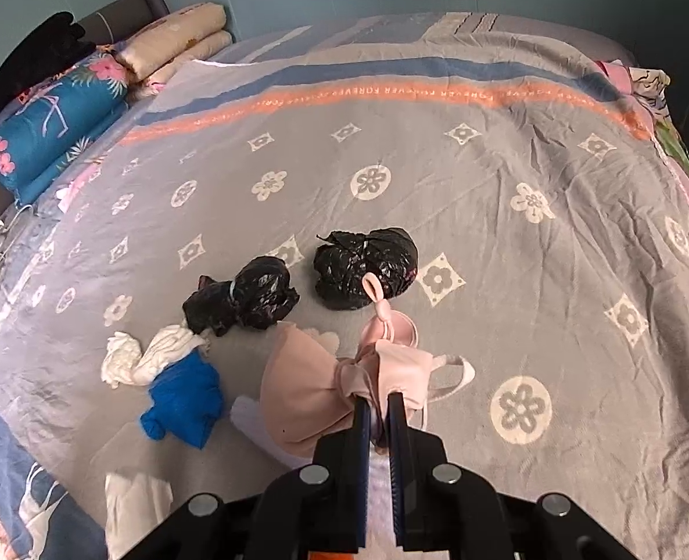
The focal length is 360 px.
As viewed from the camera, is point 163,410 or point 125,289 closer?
point 163,410

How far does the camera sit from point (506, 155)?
0.333 m

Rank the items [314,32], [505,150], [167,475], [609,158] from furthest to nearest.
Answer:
1. [314,32]
2. [505,150]
3. [609,158]
4. [167,475]

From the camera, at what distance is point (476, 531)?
0.053 metres

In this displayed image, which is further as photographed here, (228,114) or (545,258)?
(228,114)

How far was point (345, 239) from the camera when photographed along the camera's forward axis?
27.5cm

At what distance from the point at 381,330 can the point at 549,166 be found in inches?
11.09

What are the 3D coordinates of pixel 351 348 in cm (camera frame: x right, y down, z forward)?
(0.5, 5.2, 26.8)

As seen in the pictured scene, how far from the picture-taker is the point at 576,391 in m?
0.196

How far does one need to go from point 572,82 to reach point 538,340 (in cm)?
42.7

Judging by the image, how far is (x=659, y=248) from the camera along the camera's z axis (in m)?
0.213

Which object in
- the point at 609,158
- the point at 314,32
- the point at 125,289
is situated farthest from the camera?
the point at 314,32

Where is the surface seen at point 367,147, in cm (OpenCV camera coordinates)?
(2.4, -15.5, 39.7)

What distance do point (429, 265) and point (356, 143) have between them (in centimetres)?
20.2

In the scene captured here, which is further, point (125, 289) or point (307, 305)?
point (125, 289)

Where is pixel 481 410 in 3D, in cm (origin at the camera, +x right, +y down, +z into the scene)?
(9.0, 8.6, 21.3)

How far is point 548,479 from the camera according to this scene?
0.556 feet

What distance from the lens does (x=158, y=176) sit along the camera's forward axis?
53.0cm

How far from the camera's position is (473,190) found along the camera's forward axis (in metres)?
0.316

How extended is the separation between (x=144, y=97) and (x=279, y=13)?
2.402 ft

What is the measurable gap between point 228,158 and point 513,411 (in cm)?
48.4

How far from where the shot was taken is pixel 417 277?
0.288 meters

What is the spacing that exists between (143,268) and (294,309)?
24.3 cm
